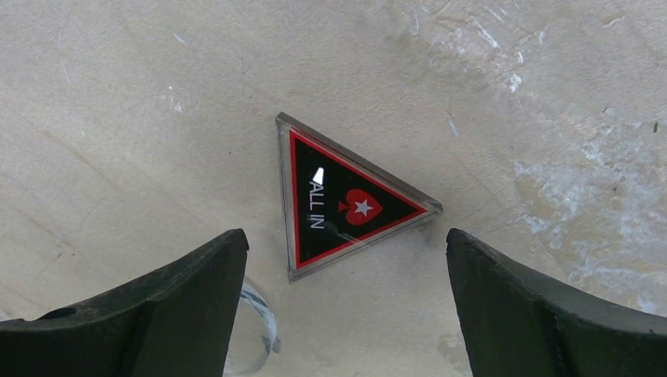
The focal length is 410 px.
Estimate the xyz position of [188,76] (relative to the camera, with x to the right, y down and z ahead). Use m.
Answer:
(-0.054, -0.041, 0.152)

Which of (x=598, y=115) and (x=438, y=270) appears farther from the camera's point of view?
(x=438, y=270)

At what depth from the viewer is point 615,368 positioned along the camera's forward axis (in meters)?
0.054

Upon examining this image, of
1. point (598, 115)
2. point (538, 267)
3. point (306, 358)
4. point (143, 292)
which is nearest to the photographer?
point (143, 292)

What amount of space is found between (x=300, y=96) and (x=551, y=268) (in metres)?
0.121

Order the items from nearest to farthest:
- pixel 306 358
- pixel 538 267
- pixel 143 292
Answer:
pixel 143 292
pixel 538 267
pixel 306 358

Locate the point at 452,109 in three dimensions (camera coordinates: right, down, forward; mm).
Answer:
(43, -28, 143)

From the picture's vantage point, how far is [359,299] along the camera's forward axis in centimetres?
17.9

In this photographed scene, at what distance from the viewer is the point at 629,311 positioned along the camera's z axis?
77 mm

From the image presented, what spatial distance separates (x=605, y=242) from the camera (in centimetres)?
15.4

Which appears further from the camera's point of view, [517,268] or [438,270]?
[438,270]

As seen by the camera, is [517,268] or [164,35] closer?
[517,268]

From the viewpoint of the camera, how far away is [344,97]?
0.147 metres

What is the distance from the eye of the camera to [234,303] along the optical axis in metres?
0.135

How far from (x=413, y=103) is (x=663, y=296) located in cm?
13.1

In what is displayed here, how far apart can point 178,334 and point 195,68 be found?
98 mm

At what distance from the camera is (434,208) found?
6.06 inches

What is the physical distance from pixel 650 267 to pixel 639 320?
11.3 cm

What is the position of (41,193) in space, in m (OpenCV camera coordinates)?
(-0.128, 0.002, 0.181)

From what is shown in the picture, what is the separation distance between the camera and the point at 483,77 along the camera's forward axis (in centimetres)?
13.8

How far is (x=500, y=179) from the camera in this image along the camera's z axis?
15.0cm

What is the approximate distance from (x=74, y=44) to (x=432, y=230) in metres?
0.154

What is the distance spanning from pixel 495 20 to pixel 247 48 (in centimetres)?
8.5
